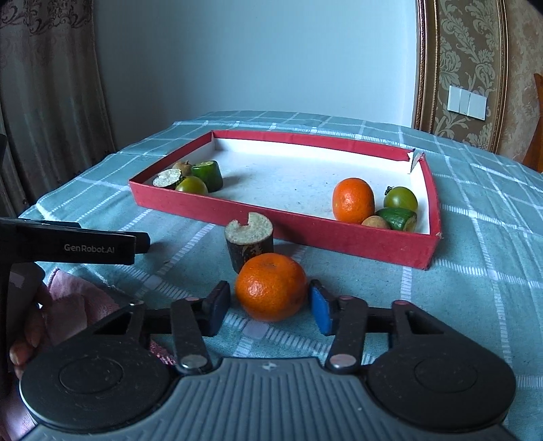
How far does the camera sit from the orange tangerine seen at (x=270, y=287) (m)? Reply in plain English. From where the picture was taken, the orange tangerine seen at (x=270, y=287) is about 0.136 metres away.
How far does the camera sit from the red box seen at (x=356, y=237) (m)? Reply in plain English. From where the picture was taken, the red box seen at (x=356, y=237) is about 0.184 metres away.
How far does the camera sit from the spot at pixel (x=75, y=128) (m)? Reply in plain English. From where the picture was taken, the spot at pixel (x=75, y=128) is about 0.762 metres away.
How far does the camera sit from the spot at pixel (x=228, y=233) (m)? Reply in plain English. From where the picture was taken, the spot at pixel (x=228, y=233) is about 0.179 metres away.
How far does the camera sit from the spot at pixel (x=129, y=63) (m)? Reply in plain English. From where the picture was taken, the spot at pixel (x=129, y=63) is about 0.765 metres away.
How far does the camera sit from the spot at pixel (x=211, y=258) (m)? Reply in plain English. From where the picture was taken, the spot at pixel (x=211, y=258) is about 0.204 metres away.
